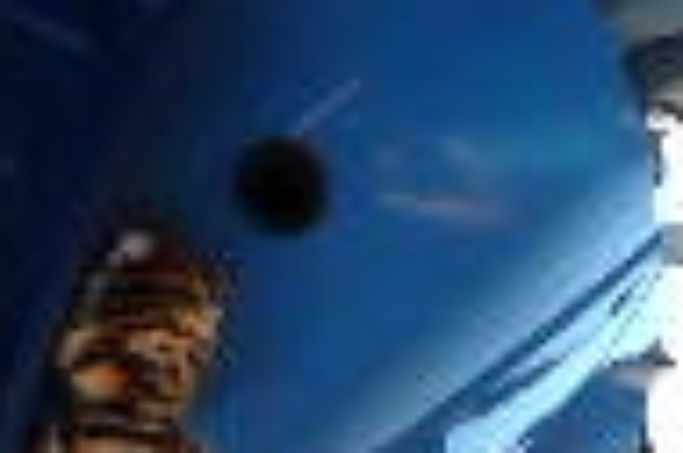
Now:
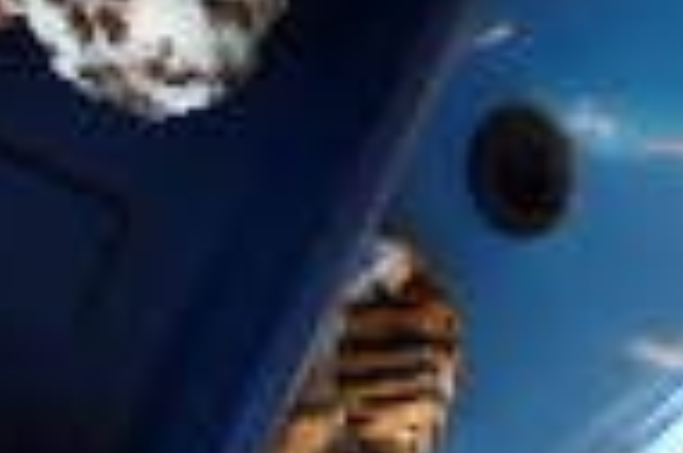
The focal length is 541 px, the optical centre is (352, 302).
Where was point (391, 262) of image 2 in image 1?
[138, 242]
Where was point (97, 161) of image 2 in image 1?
out of view
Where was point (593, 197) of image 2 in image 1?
[354, 197]
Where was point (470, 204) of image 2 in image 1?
[236, 215]
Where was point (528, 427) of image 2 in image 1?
[324, 382]
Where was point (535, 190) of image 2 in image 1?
[295, 197]
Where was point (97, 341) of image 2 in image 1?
out of view
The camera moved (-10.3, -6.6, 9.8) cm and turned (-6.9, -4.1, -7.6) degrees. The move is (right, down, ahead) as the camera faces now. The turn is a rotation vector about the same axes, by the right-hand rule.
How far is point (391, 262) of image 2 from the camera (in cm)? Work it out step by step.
In image 1: (138, 242)
Lens distortion: too large to triangulate
Depth ~ 17.9 cm
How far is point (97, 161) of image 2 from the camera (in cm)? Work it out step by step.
In image 1: out of view, so can't triangulate
Depth ~ 19.3 cm
